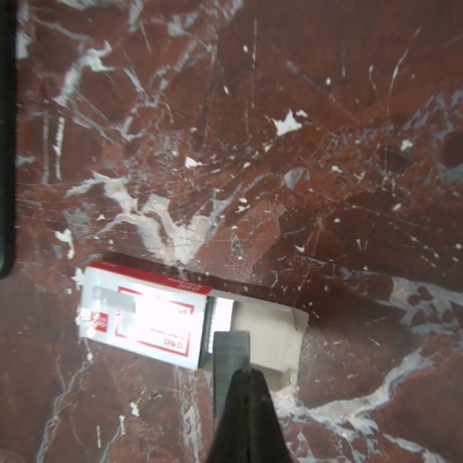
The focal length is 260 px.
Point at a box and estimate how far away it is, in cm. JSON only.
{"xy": [157, 315], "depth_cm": 13.5}
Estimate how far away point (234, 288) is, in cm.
13.6
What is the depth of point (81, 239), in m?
0.152
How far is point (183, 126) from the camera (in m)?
0.131
